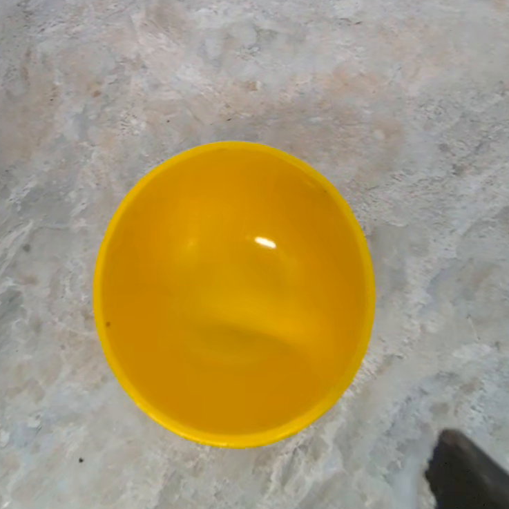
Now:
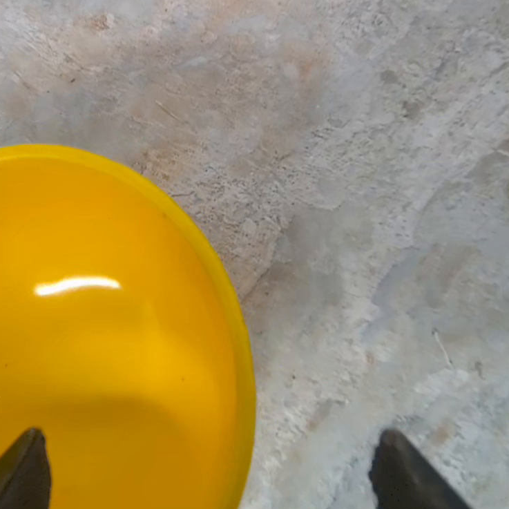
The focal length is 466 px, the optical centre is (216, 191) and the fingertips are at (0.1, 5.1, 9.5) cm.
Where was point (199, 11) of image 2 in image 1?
[320, 88]
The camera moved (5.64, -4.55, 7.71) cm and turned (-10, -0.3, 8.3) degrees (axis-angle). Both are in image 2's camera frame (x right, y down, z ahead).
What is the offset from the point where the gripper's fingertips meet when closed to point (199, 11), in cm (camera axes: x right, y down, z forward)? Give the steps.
In image 1: (320, 88)
Lens distortion: small
With the camera's turn undone = (320, 88) rotated by (10, 0.3, -8.3) degrees = (306, -17)
Disparity in x = 306 − 199 = 107 px
Pixels from centre = 306 − 216 = 90 px
Depth = (focal length × move right − pixels from centre × move ahead) / disparity = (466 × 5.64 − 90 × 7.71) / 107 = (2628.24 − 693.9) / 107 = 1934.34 / 107 = 18.1 cm
Right of the camera ≈ -0.6 cm
Down from the camera ≈ -6.5 cm
From the fingertips = (right, down, depth) − fingertips = (-0.6, -6.5, 18.1) − (0.1, 5.1, 9.5) = (-0.7, -11.6, 8.6) cm
Would the fingertips close on that exact spot? no
